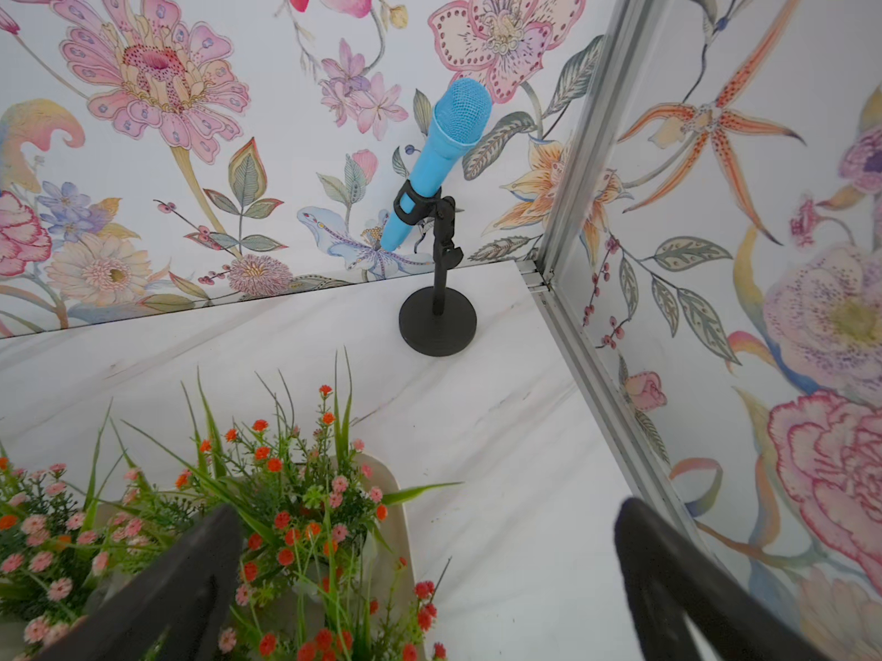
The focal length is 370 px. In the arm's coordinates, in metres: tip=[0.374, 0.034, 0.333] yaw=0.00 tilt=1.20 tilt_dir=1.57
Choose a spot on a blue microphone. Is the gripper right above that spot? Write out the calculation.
Blue microphone: at (462, 109)
Where the gripper would land: (423, 617)
Gap right in the picture ≈ 0.029 m
Gap up in the picture ≈ 0.299 m
Picture right, in the arm's axes = (cos(yaw), sin(yaw)) = (cos(0.00), sin(0.00)) = (1.000, 0.000)
Picture up, in the arm's axes = (-sin(yaw), cos(yaw)) = (0.000, 1.000)
Move = gap right × picture right + gap up × picture up = 0.029 × (1.000, 0.000) + 0.299 × (0.000, 1.000) = (0.029, 0.299) m
New position = tip + move = (0.374, 0.034) + (0.029, 0.299) = (0.403, 0.333) m
Length of the move = √(0.029² + 0.299²) = 0.300 m
Lined up (within 0.02 m)? 0.300 ≥ 0.02, so no
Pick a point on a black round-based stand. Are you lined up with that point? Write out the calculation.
Black round-based stand: at (436, 335)
Where the gripper would land: (423, 617)
Gap right in the picture ≈ 0.015 m
Gap up in the picture ≈ 0.303 m
Picture right, in the arm's axes = (cos(yaw), sin(yaw)) = (cos(0.00), sin(0.00)) = (1.000, 0.000)
Picture up, in the arm's axes = (-sin(yaw), cos(yaw)) = (0.000, 1.000)
Move = gap right × picture right + gap up × picture up = 0.015 × (1.000, 0.000) + 0.303 × (0.000, 1.000) = (0.015, 0.303) m
New position = tip + move = (0.374, 0.034) + (0.015, 0.303) = (0.389, 0.337) m
Length of the move = √(0.015² + 0.303²) = 0.303 m
Lined up (within 0.02 m)? 0.303 ≥ 0.02, so no
